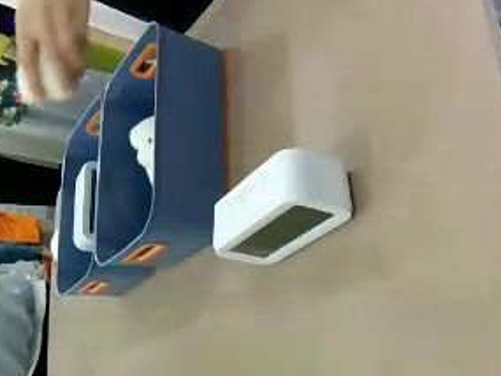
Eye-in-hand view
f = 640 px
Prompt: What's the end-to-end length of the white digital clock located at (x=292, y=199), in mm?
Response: Somewhere around 138 mm.

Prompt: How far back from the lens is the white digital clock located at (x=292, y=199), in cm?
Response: The depth is 49.3 cm.

